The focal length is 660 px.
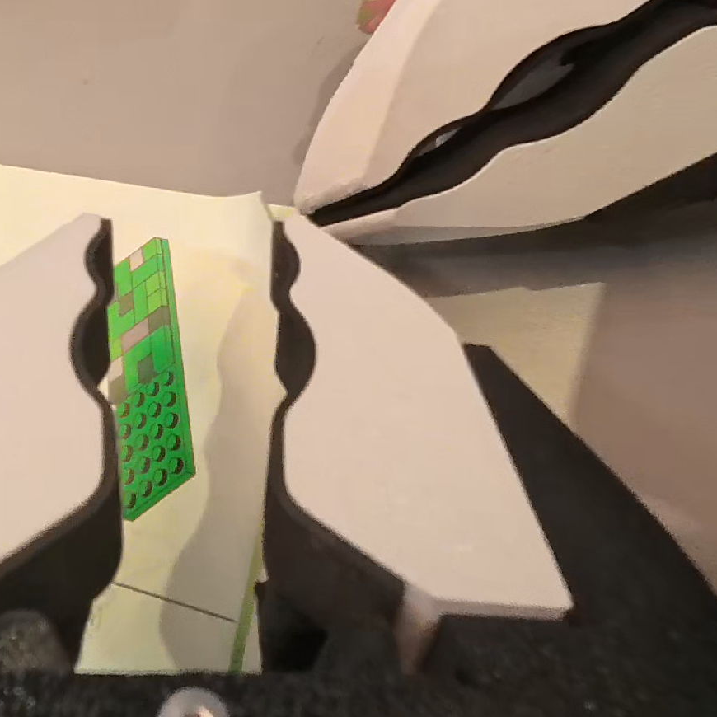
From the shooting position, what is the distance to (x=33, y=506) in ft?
0.22

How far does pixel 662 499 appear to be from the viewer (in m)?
0.16

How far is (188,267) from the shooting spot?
0.538 ft

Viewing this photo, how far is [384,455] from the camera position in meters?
0.08

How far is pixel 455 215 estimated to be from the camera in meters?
0.15

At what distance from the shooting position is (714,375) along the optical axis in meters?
0.17

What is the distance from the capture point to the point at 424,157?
15.0 cm

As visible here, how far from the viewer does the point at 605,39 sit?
5.60 inches

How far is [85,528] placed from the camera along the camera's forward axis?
0.07 m

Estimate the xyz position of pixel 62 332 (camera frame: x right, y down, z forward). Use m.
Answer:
(-0.042, -0.004, 0.087)

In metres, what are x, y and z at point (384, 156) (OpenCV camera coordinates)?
(0.003, -0.042, 0.137)
